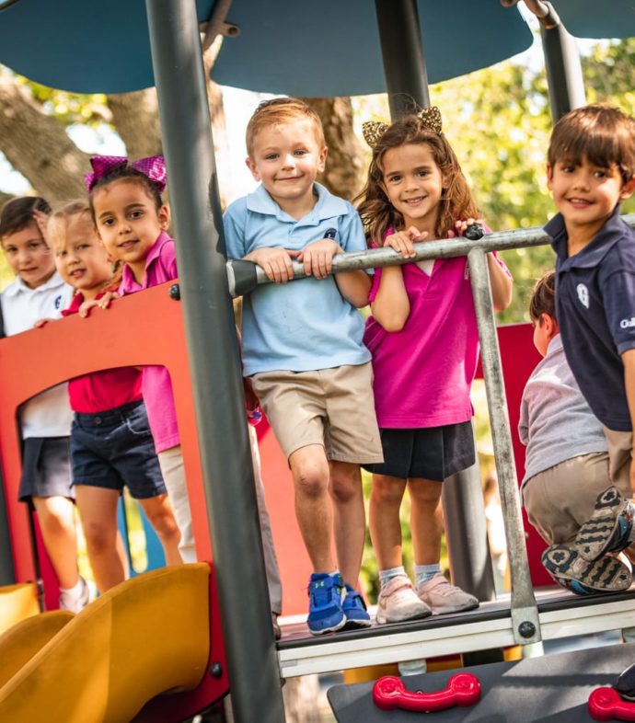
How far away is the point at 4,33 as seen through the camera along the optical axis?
445 centimetres

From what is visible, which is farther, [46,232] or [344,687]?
[46,232]

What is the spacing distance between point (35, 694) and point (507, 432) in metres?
1.35

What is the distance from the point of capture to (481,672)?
286 centimetres

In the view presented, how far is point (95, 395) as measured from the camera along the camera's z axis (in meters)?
4.13

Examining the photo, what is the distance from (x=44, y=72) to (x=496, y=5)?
2.03 metres

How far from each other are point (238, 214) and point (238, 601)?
1174 millimetres

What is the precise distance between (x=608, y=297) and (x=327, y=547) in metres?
1.07

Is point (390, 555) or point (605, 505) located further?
point (390, 555)

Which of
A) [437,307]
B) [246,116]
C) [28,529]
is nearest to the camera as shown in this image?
[437,307]

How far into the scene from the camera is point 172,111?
3.10 metres

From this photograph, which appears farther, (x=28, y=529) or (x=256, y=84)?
(x=256, y=84)

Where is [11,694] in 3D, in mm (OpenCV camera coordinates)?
(-717, 782, 2645)

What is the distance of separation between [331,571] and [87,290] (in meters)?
1.74

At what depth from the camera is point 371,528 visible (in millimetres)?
3508

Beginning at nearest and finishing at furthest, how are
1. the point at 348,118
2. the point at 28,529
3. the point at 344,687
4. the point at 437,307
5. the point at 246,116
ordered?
the point at 344,687
the point at 437,307
the point at 28,529
the point at 348,118
the point at 246,116

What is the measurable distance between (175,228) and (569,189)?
1053 millimetres

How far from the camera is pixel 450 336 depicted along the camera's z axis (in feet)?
11.3

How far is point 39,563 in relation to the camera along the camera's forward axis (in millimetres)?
4184

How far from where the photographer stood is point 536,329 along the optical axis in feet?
11.8

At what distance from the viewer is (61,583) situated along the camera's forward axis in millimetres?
4406

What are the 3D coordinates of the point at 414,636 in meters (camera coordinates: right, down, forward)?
(0.25, 0.71, 2.91)

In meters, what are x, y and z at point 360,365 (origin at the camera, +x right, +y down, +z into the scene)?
(0.13, 0.01, 3.31)
